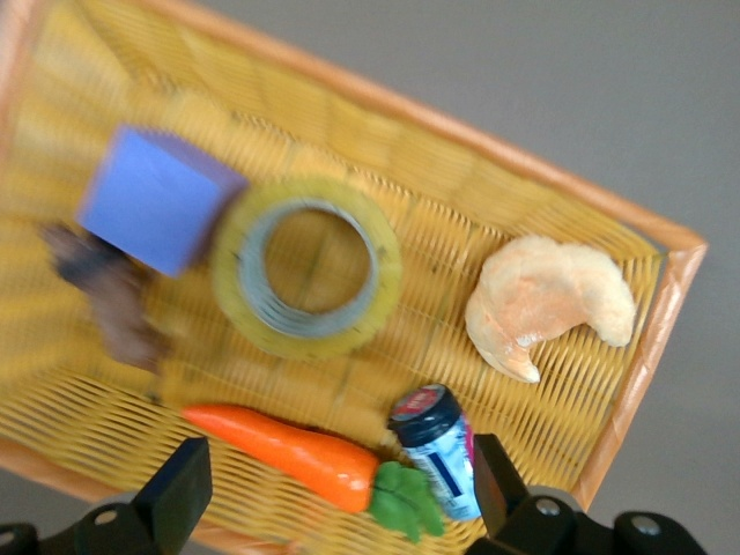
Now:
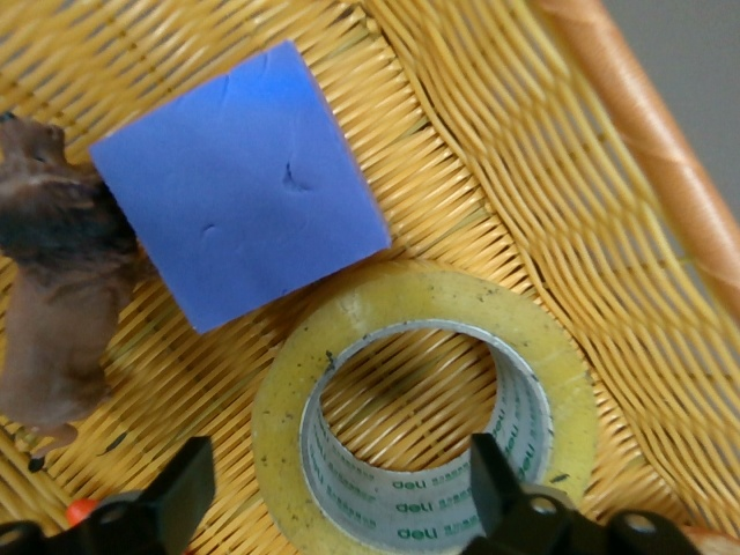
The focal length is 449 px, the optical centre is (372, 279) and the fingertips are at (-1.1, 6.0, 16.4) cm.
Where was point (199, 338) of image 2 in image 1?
[199, 299]
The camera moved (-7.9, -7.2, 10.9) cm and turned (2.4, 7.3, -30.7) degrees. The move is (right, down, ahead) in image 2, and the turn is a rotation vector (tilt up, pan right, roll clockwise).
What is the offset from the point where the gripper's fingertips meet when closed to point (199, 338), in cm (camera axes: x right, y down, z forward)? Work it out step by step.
In image 1: (199, 299)
Lens distortion: small
Corrected for the turn = (199, 299) rotated by (-2.4, -7.3, 30.7) degrees = (143, 207)
Disparity in y = 207 - 338 = -131 px
Pixels from centre = 207 - 279 = -72 px
Depth = (focal length × move down - pixels from centre × move ahead) / disparity = (449 × (-7.2) - (-72) × 10.9) / (-131) = (-3232.8 - (-784.8)) / (-131) = -2448 / (-131) = 18.7 cm
Right of the camera = (x - centre x) × depth / focal length = (199 - 372) × 18.7 / 449 = -7.2 cm
Down from the camera = (y - centre y) × depth / focal length = (338 - 279) × 18.7 / 449 = 2.5 cm
From the fingertips = (right, down, depth) - fingertips = (-7.2, 2.5, 18.7) - (-1.1, 6.0, 16.4) = (-6.1, -3.5, 2.3) cm
Between the fingers? no
